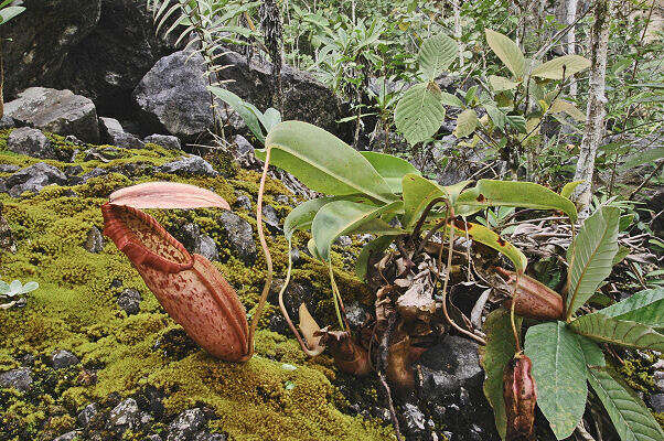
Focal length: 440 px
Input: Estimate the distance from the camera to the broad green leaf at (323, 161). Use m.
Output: 0.625 meters.
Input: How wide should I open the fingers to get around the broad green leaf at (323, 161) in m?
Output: 0.083 meters.
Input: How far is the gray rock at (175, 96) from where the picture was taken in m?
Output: 1.645 meters.
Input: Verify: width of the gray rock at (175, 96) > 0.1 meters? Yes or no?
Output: Yes.
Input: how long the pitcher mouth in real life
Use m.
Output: 0.126 meters.
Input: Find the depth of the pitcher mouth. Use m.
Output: 0.540 meters.
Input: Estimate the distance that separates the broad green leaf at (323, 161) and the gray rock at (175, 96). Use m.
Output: 1.232 meters.
